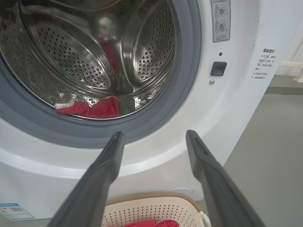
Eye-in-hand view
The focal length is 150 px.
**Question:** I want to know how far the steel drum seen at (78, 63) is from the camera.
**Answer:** 57.6 centimetres

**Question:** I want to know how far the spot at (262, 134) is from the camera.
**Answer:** 85.7 centimetres

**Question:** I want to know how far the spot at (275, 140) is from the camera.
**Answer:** 82.2 centimetres

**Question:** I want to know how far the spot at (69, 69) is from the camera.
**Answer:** 58.5 centimetres

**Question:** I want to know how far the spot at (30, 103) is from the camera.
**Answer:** 29.3 centimetres

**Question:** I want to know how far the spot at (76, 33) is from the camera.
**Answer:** 51.9 centimetres

